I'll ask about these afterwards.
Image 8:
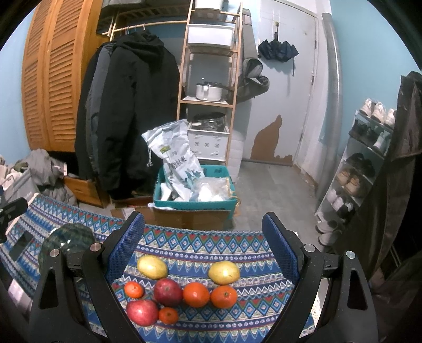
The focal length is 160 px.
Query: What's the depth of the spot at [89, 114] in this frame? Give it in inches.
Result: ~22.5 in
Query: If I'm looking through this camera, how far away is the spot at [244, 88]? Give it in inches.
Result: ~31.3 in
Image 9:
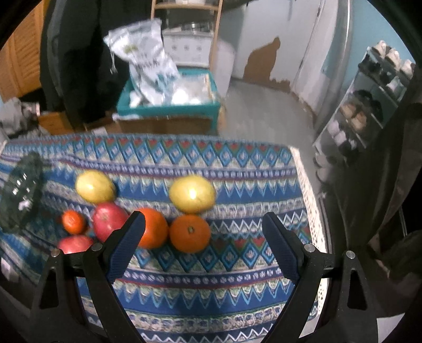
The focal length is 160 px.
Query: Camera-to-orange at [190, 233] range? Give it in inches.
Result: ~8.7 in
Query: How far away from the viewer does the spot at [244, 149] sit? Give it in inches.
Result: ~14.1 in
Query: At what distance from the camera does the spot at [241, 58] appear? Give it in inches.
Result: ~49.8 in
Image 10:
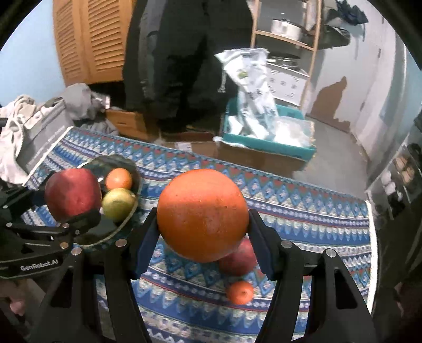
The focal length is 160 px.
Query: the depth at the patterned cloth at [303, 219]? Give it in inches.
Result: ~12.4 in
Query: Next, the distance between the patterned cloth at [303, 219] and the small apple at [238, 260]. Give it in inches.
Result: ~7.9 in
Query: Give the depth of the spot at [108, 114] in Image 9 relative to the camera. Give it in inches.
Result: ~30.6 in
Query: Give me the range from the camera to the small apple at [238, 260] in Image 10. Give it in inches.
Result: ~8.8 in
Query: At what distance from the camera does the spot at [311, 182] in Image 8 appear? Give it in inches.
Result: ~59.0 in
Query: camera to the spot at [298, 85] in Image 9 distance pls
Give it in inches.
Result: ~53.4 in
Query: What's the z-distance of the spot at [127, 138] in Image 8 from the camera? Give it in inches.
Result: ~26.9 in
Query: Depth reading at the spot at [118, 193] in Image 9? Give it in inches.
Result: ~11.4 in
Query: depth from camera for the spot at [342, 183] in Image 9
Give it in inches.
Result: ~25.4 in
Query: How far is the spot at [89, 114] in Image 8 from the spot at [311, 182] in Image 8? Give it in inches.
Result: ~77.4 in
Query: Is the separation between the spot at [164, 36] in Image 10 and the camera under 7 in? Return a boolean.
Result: false
